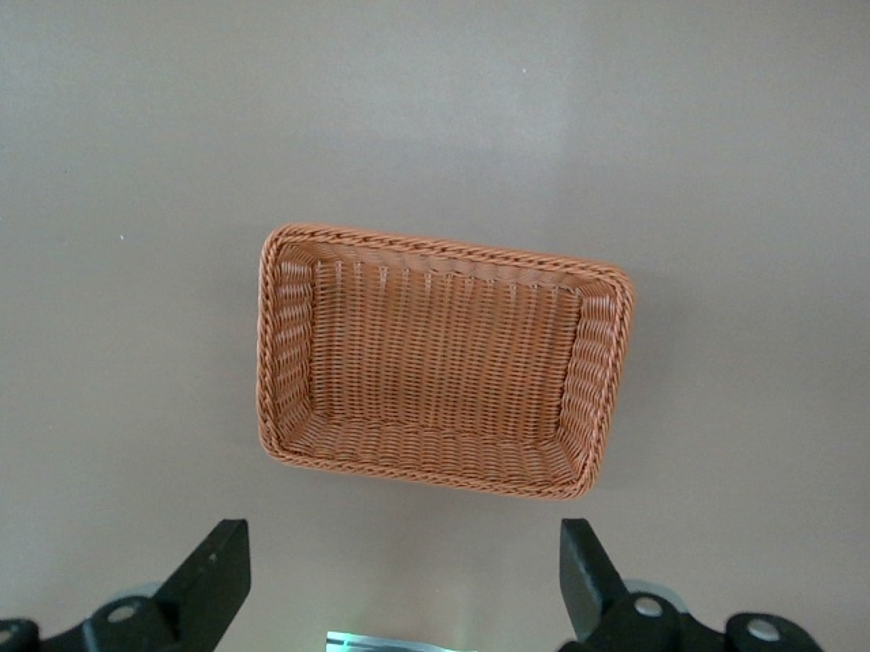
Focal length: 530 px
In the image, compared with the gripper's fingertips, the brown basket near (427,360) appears higher.
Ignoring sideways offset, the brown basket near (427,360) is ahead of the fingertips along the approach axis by 0.39m.
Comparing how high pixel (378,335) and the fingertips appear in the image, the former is higher.
